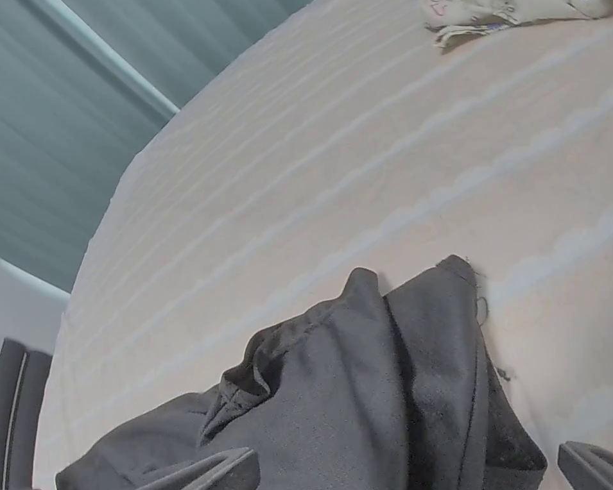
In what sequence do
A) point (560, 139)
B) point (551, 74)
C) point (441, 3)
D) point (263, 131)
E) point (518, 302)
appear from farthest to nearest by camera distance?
point (263, 131) → point (441, 3) → point (551, 74) → point (560, 139) → point (518, 302)

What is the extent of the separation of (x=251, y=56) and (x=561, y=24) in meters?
0.915

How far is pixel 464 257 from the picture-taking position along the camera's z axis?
17.2cm

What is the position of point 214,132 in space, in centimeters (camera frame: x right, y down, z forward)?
(-18.8, -22.4, 67.2)

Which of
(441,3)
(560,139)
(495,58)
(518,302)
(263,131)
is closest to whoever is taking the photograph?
(518,302)

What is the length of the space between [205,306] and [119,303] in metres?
0.303

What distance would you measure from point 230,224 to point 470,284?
0.294 m

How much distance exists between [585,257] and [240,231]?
0.313m

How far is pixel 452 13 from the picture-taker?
0.295 metres

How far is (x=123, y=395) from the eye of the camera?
0.379 metres

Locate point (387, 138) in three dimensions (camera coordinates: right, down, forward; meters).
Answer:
(0.067, -0.094, 0.280)

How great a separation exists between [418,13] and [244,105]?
35.9 cm

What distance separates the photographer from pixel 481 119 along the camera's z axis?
0.724 feet

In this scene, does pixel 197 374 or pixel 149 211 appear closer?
pixel 197 374

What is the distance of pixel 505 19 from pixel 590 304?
0.992 feet

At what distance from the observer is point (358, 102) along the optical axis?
351 millimetres

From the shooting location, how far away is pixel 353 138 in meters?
0.314

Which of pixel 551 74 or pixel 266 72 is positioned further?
pixel 266 72

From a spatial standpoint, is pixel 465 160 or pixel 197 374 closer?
pixel 465 160

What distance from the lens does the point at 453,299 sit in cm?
14.1

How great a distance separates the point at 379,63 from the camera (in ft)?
1.244

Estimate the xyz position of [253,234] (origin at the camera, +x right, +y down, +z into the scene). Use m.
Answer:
(-0.053, -0.011, 0.341)

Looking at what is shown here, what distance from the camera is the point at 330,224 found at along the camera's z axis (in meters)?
0.268
